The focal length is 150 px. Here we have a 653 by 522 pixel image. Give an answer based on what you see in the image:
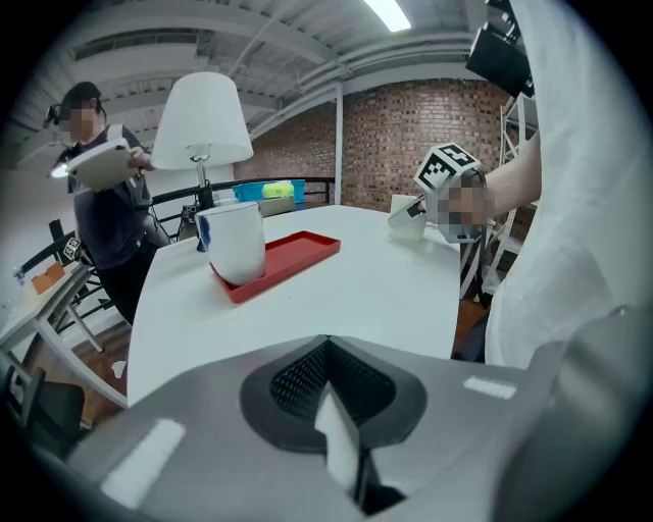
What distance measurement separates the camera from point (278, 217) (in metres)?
0.552

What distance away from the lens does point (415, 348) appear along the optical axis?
11.1cm

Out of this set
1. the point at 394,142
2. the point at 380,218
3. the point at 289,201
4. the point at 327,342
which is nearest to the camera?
the point at 327,342

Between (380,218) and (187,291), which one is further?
(380,218)

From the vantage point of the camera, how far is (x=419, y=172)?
22.4cm

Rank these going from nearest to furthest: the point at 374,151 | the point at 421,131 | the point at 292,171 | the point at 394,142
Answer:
the point at 421,131 < the point at 394,142 < the point at 374,151 < the point at 292,171

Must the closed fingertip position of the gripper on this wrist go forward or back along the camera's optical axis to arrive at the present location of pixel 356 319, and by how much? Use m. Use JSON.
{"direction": "forward", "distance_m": 0.033}

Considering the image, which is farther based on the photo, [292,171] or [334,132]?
[292,171]

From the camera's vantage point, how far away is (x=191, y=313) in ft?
0.445

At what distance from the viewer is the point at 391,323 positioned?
0.448ft

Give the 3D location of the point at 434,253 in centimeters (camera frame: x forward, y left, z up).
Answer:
(28.1, -21.7, 1.3)

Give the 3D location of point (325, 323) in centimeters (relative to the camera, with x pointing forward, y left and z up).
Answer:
(13.9, 0.2, -6.1)

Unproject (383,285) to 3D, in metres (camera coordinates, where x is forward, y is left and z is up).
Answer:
(0.190, -0.070, -0.034)

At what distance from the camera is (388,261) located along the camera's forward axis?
24.9cm

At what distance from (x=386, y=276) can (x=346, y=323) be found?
4.02 inches

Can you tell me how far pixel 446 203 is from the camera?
0.697 ft

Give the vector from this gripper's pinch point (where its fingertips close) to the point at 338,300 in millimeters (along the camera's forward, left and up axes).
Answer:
(59, -3, 8)

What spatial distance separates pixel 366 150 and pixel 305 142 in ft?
4.878

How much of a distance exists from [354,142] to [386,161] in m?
0.657

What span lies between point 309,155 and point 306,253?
334.3 centimetres

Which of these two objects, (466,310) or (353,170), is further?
(353,170)

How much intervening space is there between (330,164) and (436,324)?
3.079 metres

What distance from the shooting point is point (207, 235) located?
13.3cm

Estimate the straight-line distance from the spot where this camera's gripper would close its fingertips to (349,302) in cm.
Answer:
5.7

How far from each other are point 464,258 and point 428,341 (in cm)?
212.6

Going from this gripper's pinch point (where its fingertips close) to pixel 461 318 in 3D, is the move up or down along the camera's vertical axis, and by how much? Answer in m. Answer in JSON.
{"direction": "down", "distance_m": 0.460}

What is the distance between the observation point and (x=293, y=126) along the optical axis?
9.144 ft
